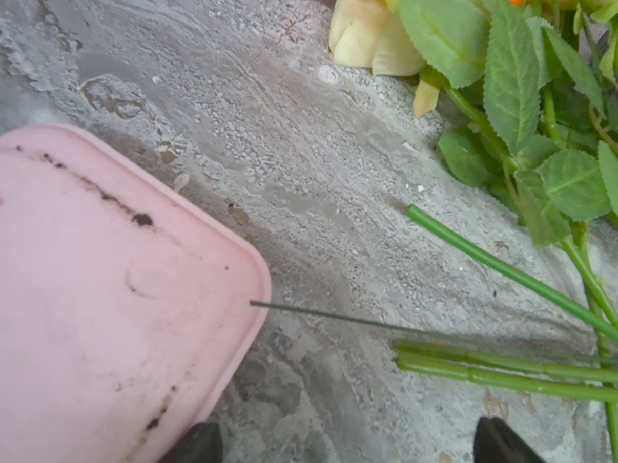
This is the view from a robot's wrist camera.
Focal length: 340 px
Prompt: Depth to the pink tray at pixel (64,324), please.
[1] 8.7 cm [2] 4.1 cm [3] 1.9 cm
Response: 1

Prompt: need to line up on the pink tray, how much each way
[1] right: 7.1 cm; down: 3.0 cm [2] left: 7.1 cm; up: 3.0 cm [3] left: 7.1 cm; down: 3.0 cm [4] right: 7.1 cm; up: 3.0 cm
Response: 2

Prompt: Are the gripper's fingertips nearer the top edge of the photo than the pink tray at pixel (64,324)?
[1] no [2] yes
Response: 1

